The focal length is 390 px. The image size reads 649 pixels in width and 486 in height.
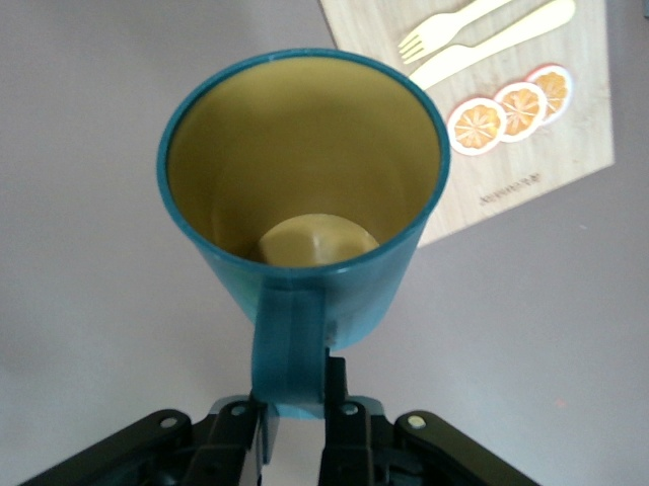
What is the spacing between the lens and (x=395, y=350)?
552 mm

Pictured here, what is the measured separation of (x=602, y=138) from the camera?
1.400 feet

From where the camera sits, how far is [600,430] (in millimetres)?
716

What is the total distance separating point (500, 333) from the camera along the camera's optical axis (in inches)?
22.18

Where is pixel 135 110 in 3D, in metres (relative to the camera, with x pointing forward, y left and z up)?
(0.367, 0.181, 0.129)

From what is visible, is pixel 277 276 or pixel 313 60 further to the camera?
pixel 313 60

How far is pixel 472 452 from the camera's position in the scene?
0.322 feet

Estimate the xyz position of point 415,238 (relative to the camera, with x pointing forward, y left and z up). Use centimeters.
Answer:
(10.7, -2.4, 0.2)

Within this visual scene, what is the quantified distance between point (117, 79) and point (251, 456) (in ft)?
1.212

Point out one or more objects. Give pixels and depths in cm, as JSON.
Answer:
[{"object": "cup", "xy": [304, 273], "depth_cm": 9.2}]

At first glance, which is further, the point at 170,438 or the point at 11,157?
the point at 11,157

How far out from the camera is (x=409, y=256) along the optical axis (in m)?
0.114

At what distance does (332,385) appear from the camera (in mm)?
137

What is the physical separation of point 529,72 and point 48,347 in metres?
0.625

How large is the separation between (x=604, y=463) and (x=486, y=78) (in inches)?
32.00

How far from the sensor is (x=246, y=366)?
53.6 cm

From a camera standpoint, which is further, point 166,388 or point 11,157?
point 166,388

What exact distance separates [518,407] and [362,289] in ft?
2.223
